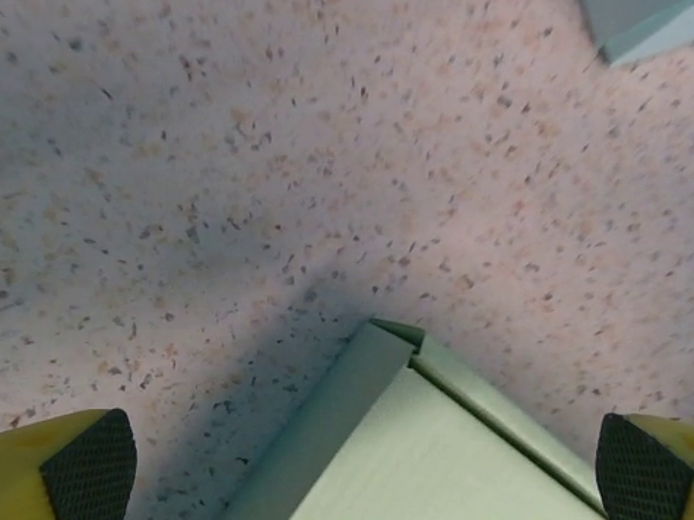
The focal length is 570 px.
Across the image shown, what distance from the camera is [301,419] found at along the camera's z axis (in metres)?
0.15

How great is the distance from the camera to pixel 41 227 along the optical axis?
0.472ft

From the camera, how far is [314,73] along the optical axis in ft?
0.52

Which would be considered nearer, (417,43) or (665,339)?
(417,43)

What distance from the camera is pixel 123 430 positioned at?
9.2 cm

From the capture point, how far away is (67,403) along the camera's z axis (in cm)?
14.6

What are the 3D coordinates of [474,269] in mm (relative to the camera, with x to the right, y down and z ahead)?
(38, 3, 171)

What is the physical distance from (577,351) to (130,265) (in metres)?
0.14

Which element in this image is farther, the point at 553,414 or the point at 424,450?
the point at 553,414

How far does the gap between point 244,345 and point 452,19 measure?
0.11m

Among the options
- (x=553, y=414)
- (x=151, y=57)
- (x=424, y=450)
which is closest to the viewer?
(x=424, y=450)

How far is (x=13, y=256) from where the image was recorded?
143 mm

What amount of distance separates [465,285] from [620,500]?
89 mm

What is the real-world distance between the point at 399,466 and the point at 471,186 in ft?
0.28

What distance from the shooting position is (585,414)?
7.12 inches

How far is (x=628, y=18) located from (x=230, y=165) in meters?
0.12

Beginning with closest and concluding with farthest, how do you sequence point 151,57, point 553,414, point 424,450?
point 424,450 < point 151,57 < point 553,414

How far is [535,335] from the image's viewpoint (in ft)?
0.58

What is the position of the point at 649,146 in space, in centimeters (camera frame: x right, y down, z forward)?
(10.1, -3.8, 18.5)

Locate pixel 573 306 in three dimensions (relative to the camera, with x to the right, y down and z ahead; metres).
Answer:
(0.072, 0.015, 0.179)

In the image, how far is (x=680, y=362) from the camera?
0.19m

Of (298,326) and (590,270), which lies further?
(590,270)

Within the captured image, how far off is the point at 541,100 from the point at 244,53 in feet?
0.30
